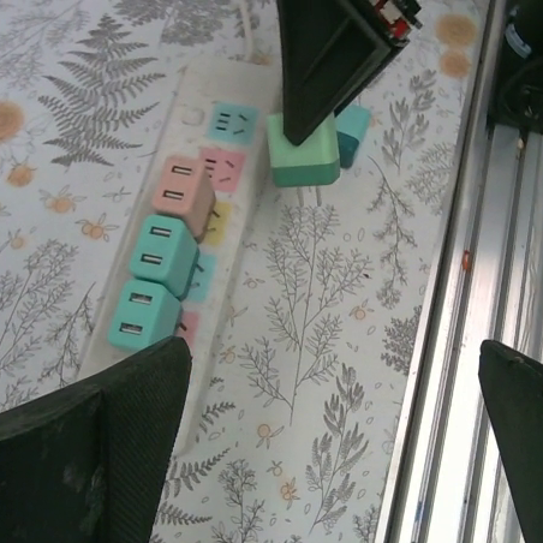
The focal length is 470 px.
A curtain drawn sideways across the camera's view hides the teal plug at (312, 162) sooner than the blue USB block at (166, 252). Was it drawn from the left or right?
Right.
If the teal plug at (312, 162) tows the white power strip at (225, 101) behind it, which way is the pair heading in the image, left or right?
Right.
